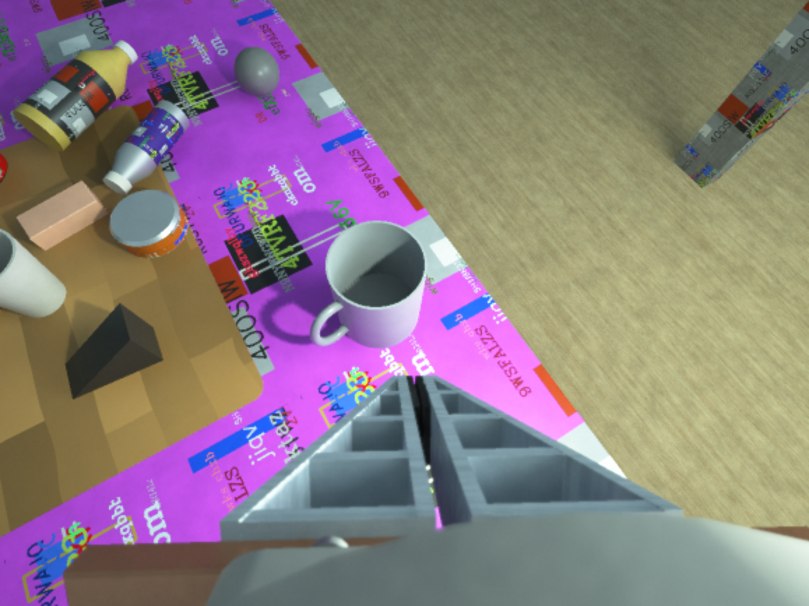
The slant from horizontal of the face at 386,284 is 0 deg.
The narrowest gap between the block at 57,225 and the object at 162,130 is 20 millimetres.
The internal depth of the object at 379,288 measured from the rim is 105 millimetres.
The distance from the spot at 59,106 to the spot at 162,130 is 137 millimetres.
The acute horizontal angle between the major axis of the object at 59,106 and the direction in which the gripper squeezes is 62 deg.
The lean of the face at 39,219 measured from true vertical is 90 deg.
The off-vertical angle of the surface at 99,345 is 56 deg.
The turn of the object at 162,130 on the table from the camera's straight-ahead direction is 18 deg.
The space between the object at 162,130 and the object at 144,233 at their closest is 20 millimetres.
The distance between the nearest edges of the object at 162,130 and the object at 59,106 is 78 millimetres.
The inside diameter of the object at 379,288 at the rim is 94 millimetres.
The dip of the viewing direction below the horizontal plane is 65 deg.
